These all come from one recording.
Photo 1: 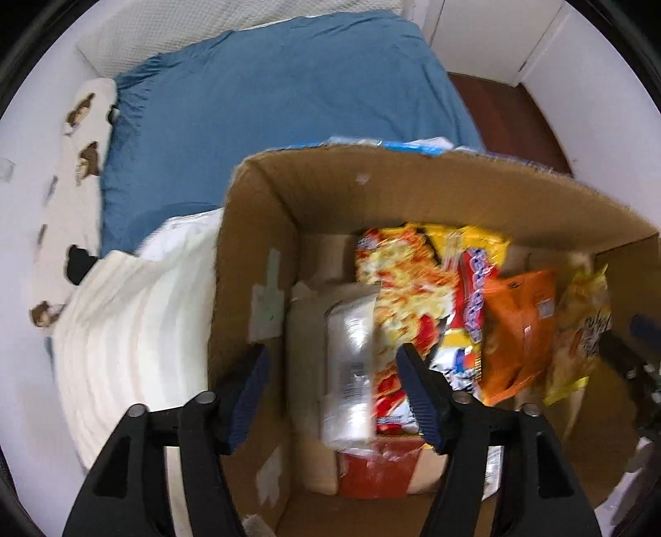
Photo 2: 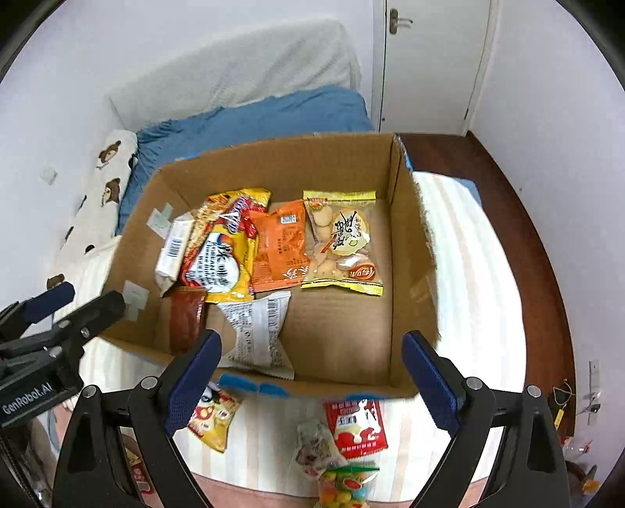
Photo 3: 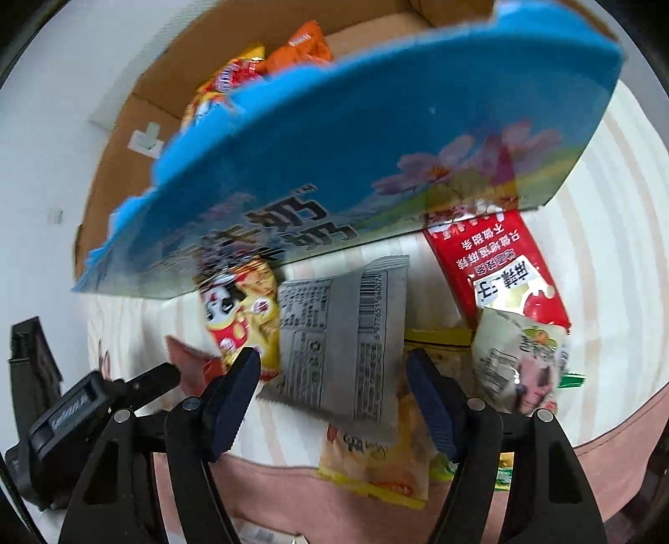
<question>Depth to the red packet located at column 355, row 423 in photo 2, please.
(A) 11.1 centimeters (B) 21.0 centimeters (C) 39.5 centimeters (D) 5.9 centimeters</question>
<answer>B</answer>
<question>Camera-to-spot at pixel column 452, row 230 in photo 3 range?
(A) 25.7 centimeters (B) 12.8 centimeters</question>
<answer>B</answer>
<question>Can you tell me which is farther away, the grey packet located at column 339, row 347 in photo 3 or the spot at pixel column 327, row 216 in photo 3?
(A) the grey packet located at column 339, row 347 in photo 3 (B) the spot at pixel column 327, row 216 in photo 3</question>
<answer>A</answer>
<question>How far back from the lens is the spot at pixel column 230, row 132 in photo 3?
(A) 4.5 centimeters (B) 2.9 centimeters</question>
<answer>A</answer>
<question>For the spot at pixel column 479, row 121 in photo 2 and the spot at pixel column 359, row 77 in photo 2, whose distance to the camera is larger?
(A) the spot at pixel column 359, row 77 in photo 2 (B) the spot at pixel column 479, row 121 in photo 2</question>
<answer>B</answer>
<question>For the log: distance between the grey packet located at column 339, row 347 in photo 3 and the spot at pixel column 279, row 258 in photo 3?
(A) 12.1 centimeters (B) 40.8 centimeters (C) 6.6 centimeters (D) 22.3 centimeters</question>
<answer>C</answer>
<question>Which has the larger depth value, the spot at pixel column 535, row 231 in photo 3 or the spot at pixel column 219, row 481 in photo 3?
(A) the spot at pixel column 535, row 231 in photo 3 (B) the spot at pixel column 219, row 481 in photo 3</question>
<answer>B</answer>
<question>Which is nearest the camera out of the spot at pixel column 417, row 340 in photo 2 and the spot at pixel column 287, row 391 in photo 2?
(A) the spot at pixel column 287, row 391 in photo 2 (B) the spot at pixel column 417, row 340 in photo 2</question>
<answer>B</answer>
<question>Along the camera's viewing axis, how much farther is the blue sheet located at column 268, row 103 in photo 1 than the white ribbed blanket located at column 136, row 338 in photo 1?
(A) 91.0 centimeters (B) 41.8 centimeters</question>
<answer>B</answer>
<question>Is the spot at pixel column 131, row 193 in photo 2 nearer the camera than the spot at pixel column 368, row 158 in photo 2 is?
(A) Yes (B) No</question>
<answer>B</answer>
